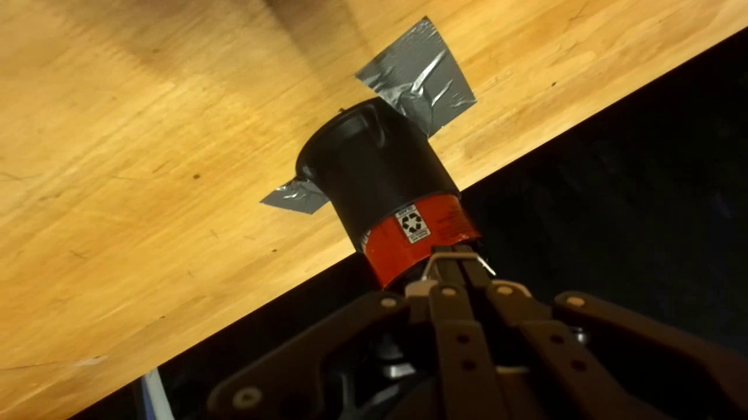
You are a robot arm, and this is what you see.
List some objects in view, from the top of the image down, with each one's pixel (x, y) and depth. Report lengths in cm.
- silver duct tape: [418, 75], 26.4 cm
- silver duct tape: [297, 195], 32.7 cm

